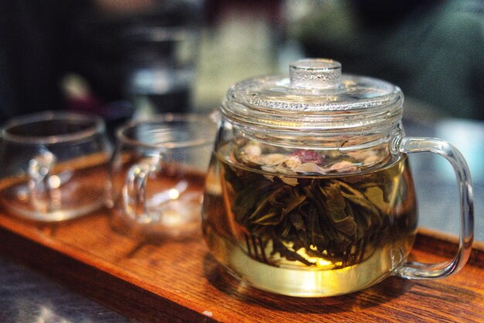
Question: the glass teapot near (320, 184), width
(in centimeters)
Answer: Around 14.1 cm across.

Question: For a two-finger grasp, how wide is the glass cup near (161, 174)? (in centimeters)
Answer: Around 8.1 cm, I'd say.

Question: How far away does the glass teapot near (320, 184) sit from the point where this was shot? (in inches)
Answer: Maybe 15.3 in.

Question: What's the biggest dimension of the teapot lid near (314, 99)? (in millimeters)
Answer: Best guess, 90 mm.

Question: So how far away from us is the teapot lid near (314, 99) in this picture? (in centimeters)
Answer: Close to 39.6 cm.

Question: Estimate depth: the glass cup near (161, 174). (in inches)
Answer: Estimated at 21.5 in.

